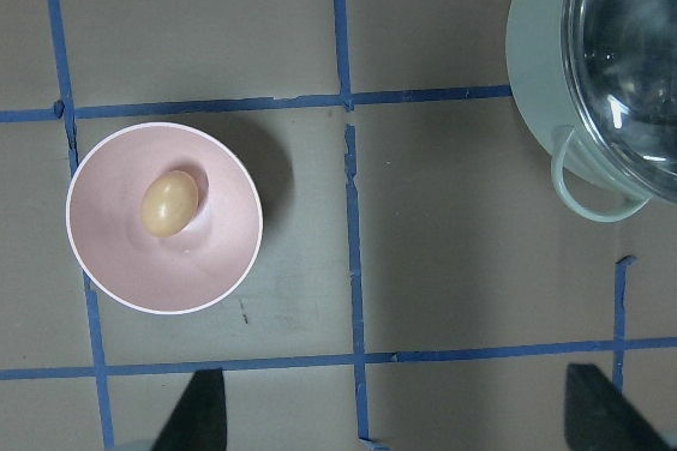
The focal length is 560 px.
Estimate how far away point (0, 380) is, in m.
0.52
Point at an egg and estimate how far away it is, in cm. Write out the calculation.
Pixel: (169, 203)
Opposite edges: (145, 227), (194, 179)
Size in the image = sqrt((194 - 145)^2 + (227 - 179)^2) = 69 px
True size: about 5.4 cm
Depth = focal length * true size / size in the image = 560 * 5.4 / 69 = 43.8 cm
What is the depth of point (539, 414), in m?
0.52
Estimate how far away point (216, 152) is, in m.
0.44
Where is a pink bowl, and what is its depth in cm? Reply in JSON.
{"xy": [180, 272], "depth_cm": 47.2}
